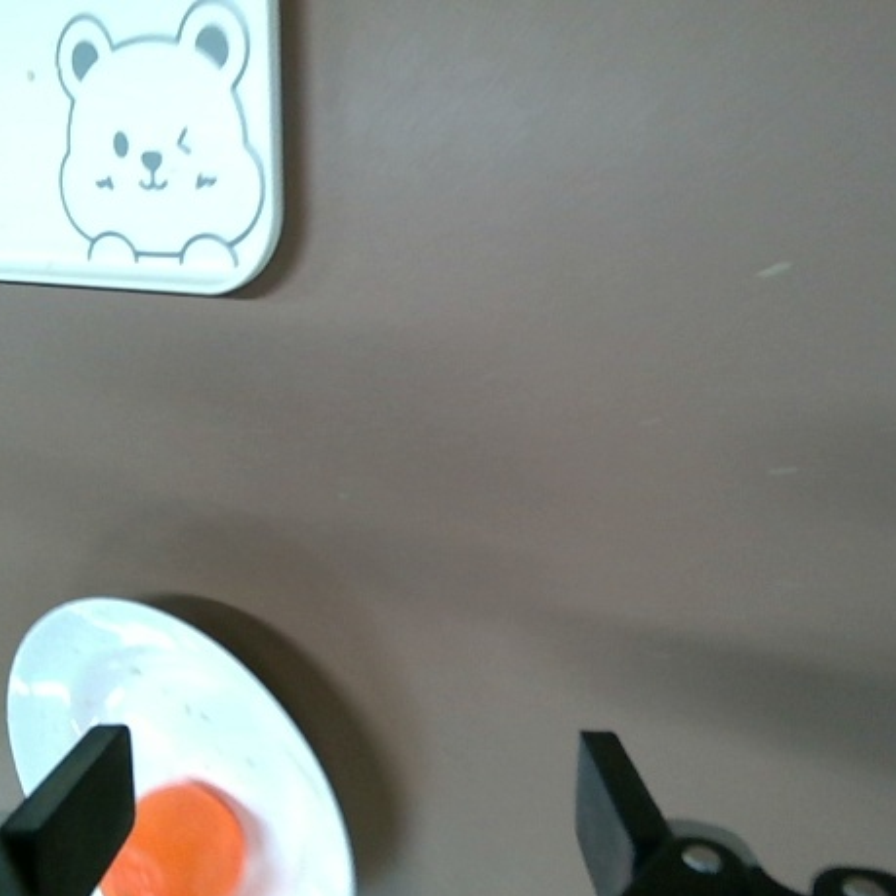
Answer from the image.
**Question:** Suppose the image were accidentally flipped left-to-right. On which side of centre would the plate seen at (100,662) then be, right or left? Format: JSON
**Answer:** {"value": "right"}

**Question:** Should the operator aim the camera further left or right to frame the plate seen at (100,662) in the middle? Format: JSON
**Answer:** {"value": "left"}

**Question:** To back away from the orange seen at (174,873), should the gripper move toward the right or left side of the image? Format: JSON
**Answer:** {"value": "right"}

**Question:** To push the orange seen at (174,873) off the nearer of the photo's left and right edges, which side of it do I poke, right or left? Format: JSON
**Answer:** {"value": "right"}

